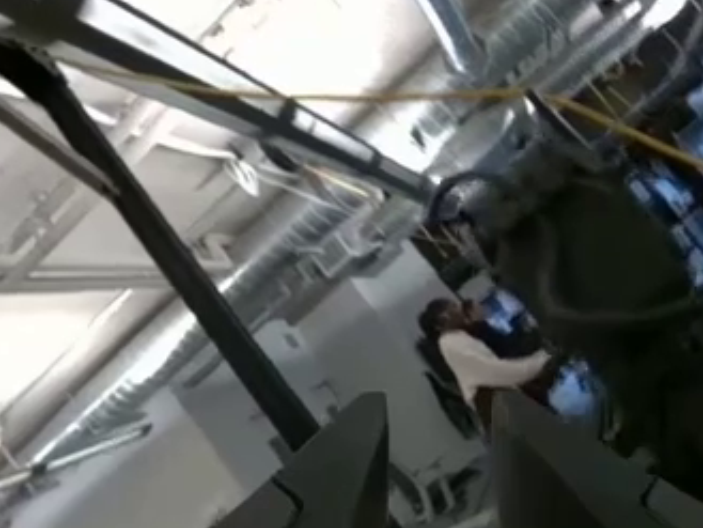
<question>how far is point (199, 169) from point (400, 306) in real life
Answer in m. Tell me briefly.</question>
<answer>The real-world distance between point (400, 306) and point (199, 169) is approximately 2.012 m.</answer>
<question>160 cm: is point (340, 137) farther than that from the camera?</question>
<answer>Yes.</answer>
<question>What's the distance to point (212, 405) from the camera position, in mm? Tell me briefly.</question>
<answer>From where the picture was taken, point (212, 405) is about 5490 mm away.</answer>
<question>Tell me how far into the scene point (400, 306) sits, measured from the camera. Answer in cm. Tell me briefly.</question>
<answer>Point (400, 306) lies at roughly 563.7 cm from the camera.</answer>
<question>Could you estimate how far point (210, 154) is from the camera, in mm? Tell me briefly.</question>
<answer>Point (210, 154) appears at a camera distance of 4353 mm.</answer>
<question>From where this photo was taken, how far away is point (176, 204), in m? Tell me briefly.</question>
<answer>Looking through the camera, point (176, 204) is about 4.598 m away.</answer>
